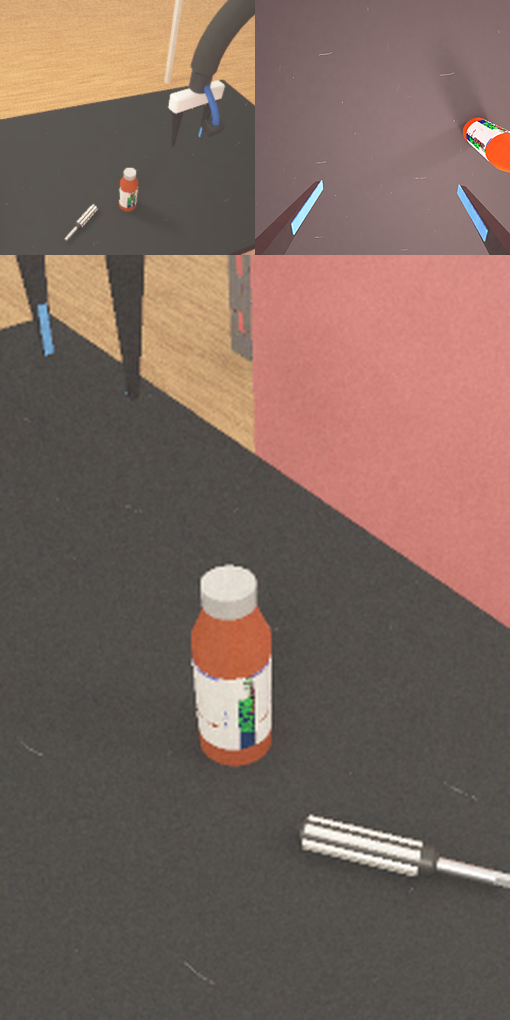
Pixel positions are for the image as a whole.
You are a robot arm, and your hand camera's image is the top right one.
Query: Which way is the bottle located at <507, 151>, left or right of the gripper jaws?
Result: right
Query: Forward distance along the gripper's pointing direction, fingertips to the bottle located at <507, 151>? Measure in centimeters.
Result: 8.6cm
